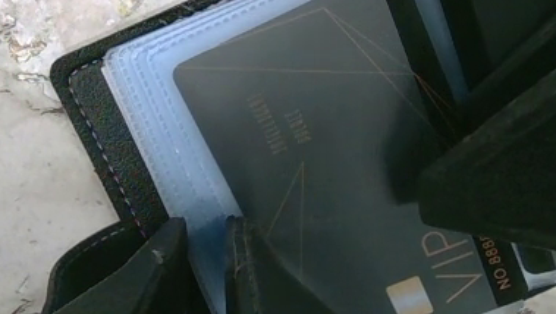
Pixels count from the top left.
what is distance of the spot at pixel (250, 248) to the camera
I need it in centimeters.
12 cm.
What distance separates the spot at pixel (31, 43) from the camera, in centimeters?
Somewhere near 14 cm.
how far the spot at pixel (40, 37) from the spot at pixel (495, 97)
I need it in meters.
Somewhere around 0.10 m.
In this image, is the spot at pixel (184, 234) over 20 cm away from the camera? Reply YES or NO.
NO
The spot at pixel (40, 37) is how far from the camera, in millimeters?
The depth is 142 mm.
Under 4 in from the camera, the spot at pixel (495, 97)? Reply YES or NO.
NO
